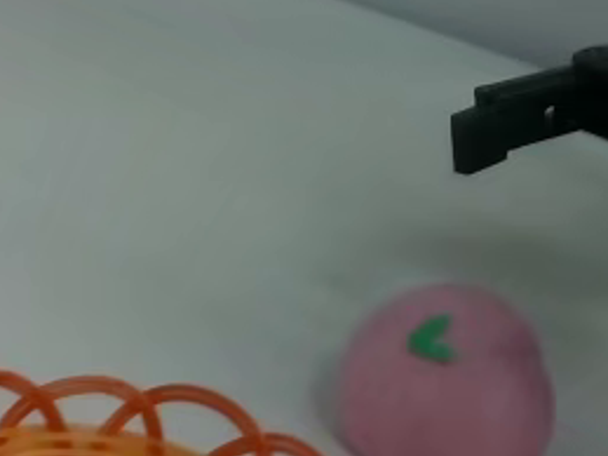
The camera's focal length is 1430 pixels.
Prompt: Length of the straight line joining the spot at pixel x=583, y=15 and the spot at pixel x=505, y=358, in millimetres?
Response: 475 millimetres

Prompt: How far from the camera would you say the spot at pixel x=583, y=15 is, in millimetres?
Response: 850 millimetres

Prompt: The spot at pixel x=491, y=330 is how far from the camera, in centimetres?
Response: 42 centimetres

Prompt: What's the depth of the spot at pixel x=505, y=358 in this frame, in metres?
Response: 0.42 metres

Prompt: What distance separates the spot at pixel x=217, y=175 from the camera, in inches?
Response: 24 inches

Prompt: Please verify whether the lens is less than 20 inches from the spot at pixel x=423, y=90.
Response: no

